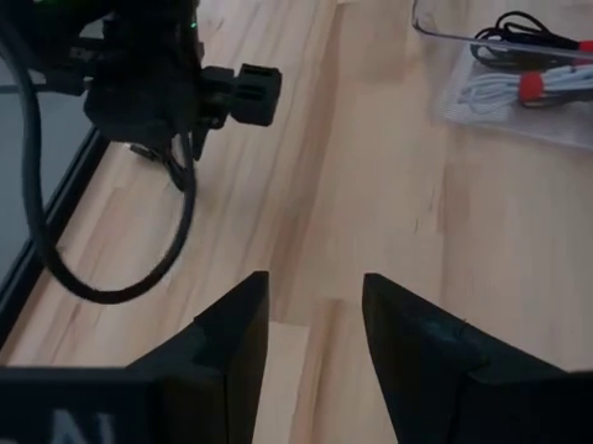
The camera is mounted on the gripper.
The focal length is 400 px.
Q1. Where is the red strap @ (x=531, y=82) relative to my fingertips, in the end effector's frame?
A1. right: 19.8 centimetres, up: 5.5 centimetres, forward: 26.2 centimetres

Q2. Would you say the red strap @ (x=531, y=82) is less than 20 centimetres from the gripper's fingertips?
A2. no

